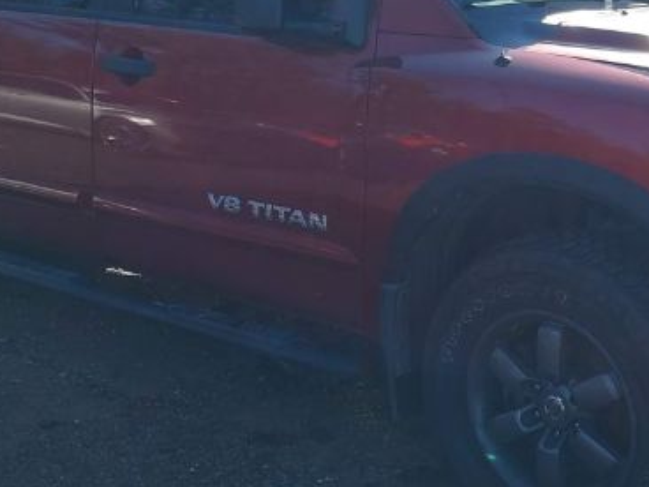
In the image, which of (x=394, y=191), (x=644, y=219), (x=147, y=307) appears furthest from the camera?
(x=147, y=307)

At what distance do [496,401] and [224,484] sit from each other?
96cm

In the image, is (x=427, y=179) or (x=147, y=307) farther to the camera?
(x=147, y=307)

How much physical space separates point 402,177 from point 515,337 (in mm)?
554

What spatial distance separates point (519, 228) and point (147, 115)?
1.38 m

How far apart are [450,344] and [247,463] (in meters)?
0.96

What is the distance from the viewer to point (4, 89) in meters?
4.89

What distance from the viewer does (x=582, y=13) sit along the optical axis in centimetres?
376

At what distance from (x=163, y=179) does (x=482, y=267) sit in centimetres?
133

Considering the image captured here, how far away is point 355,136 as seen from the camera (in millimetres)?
3726

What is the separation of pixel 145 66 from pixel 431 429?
1558mm

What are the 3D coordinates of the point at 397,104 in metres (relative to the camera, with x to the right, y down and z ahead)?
(0.21, -0.39, 3.62)

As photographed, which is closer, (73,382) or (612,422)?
(612,422)

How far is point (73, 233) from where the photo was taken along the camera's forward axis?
480 centimetres

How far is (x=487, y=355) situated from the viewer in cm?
352

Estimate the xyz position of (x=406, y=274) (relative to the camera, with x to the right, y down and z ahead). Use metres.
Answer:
(0.24, 0.09, 3.70)

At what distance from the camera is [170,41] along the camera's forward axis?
4236 millimetres

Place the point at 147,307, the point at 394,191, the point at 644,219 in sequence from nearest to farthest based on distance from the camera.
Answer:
1. the point at 644,219
2. the point at 394,191
3. the point at 147,307

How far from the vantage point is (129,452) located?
430 centimetres

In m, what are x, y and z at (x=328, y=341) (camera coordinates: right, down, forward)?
(0.02, 0.32, 4.17)

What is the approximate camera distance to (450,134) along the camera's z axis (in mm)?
3478

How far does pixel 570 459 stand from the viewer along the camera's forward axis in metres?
3.41
